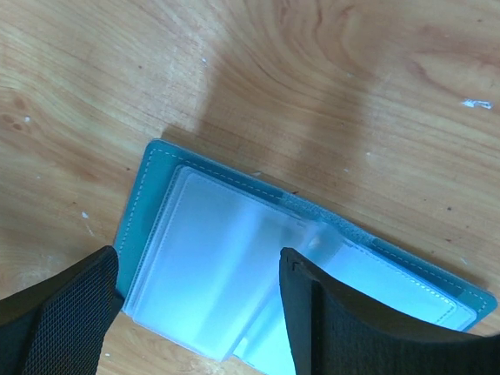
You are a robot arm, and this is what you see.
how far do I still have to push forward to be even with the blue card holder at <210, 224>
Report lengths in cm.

1.9 cm

